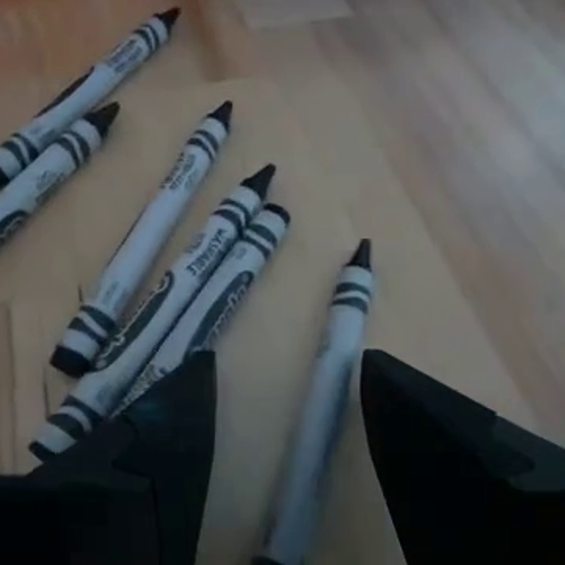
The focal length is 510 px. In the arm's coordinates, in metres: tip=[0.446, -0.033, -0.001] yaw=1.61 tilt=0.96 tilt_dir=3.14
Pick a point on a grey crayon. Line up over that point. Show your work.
Grey crayon: pixel (319, 426)
Spot straight below the gripper: (285, 377)
Gap right in the picture ≈ 0.007 m
Gap up in the picture ≈ -0.011 m
Picture right, in the arm's axes = (cos(yaw), sin(yaw)) = (cos(1.61), sin(1.61)) = (-0.039, 0.999)
Picture up, in the arm's axes = (-sin(yaw), cos(yaw)) = (-0.999, -0.039)
Move = gap right * picture right + gap up * picture up = 0.007 * (-0.039, 0.999) + (-0.011) * (-0.999, -0.039) = (0.011, 0.007) m
Target = tip + move = (0.446, -0.033) + (0.011, 0.007) = (0.457, -0.026) m
Length of the move = sqrt(0.011^2 + 0.007^2) = 0.013 m
Already lined up (within 0.02 m)? 0.013 < 0.02, so yes
